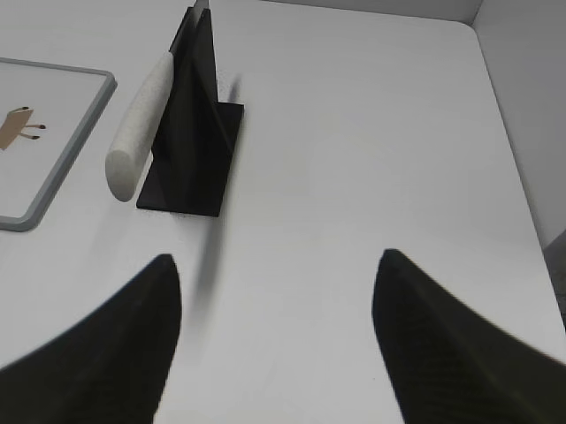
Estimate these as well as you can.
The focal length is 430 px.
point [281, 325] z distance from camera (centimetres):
35
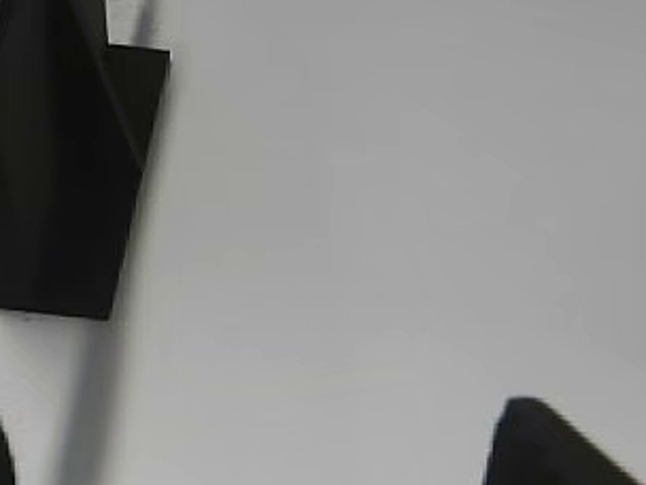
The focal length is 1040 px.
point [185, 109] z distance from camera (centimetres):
49
